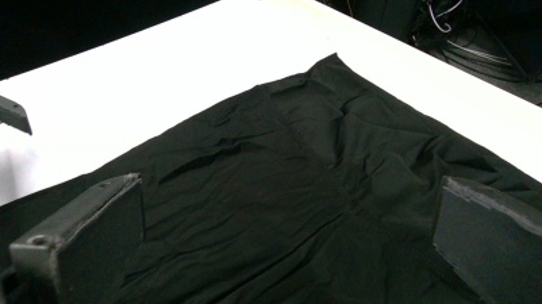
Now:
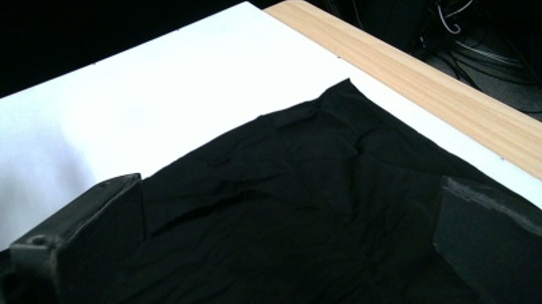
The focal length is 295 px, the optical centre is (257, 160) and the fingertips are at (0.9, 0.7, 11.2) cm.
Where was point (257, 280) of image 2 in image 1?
[253, 213]
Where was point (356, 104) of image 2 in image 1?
[342, 75]
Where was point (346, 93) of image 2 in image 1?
[333, 65]
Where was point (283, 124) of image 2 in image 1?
[276, 91]
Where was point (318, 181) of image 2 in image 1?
[307, 136]
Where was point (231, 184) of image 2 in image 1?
[230, 139]
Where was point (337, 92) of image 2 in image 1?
[325, 64]
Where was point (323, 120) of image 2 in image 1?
[313, 88]
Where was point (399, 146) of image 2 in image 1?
[380, 109]
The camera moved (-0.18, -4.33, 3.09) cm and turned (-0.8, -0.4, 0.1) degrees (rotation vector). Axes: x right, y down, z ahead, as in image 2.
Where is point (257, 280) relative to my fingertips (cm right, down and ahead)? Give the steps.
Match in image 1: (253, 213)
Lens distortion: small
Corrected for the turn = (253, 213) rotated by (0.8, 0.4, -0.1) degrees = (255, 209)
Disparity in y = 209 - 280 = -71 px
Pixels from centre = 209 - 160 = 49 px
Depth = (focal length * move down - pixels from centre * move ahead) / disparity = (295 * (-4.33) - 49 * 3.09) / (-71) = (-1277.35 - 151.41) / (-71) = -1428.76 / (-71) = 20.1 cm
Right of the camera = (x - centre x) * depth / focal length = (257 - 257) * 20.1 / 295 = 0.0 cm
Down from the camera = (y - centre y) * depth / focal length = (280 - 160) * 20.1 / 295 = 8.2 cm
Offset = (right, down, depth) - fingertips = (0.0, 8.2, 20.1) - (0.9, 0.7, 11.2) = (-0.9, 7.5, 8.9) cm
Would the fingertips close on that exact spot? no
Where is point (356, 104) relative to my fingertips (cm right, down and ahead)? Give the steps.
Match in image 1: (342, 75)
Lens distortion: small
Corrected for the turn = (342, 75) rotated by (0.8, 0.4, -0.1) degrees = (344, 70)
Disparity in y = 70 - 104 = -34 px
Pixels from centre = 70 - 160 = -90 px
Depth = (focal length * move down - pixels from centre * move ahead) / disparity = (295 * (-4.33) - (-90) * 3.09) / (-34) = (-1277.35 - (-278.1)) / (-34) = -999.25 / (-34) = 29.4 cm
Right of the camera = (x - centre x) * depth / focal length = (356 - 257) * 29.4 / 295 = 9.9 cm
Down from the camera = (y - centre y) * depth / focal length = (104 - 160) * 29.4 / 295 = -5.6 cm
Offset = (right, down, depth) - fingertips = (9.9, -5.6, 29.4) - (0.9, 0.7, 11.2) = (9.0, -6.3, 18.2) cm
Would the fingertips close on that exact spot? no
